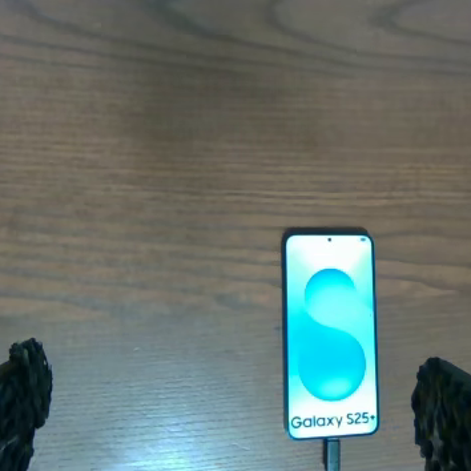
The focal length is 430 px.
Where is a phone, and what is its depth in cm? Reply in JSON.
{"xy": [327, 253], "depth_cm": 34.2}
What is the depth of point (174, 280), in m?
0.328
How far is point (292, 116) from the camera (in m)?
0.357
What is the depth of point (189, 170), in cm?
33.8
